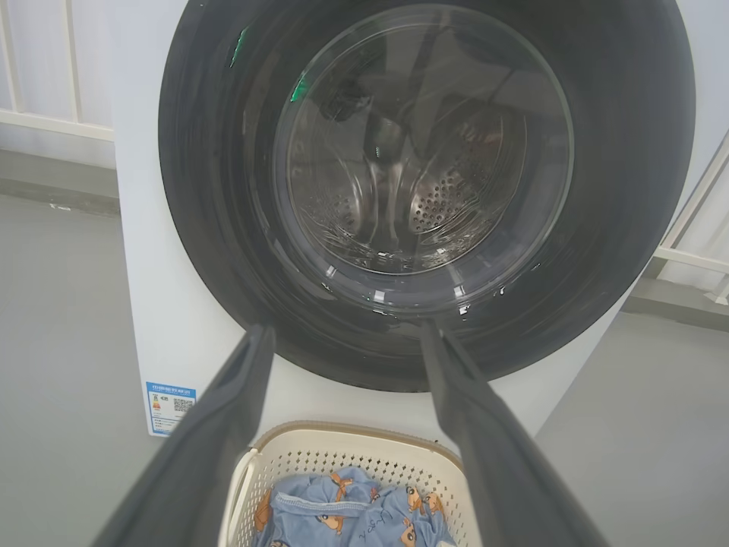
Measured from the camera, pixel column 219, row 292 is 380mm away.
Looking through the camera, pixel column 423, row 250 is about 443mm away.
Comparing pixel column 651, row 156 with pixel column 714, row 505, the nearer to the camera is pixel column 651, row 156.
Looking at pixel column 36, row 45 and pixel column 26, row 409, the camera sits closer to pixel column 26, row 409.
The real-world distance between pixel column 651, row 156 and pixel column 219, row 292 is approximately 416mm.
